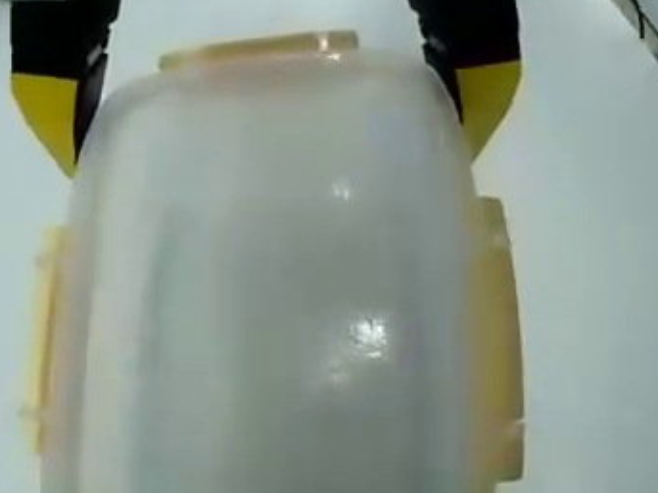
In camera coordinates, the point at x=595, y=394 has a depth of 13.9 cm.
Of the two, the point at x=555, y=398 and the point at x=52, y=116, the farther is the point at x=555, y=398.
From the viewpoint of this photo, the point at x=89, y=73 is 8.7 cm away.
Judging by eye, the point at x=33, y=160 is 19.9 cm from the camera.
The camera sees the point at x=536, y=407 at a depth of 13.9 cm.
The depth of the point at x=29, y=258 is 17.3 cm.
Going straight from the point at x=89, y=73 to the point at x=33, y=160 covers 16.2 cm.
Taking depth into account, the point at x=536, y=407 and the point at x=555, y=398 are 1.0 cm apart.
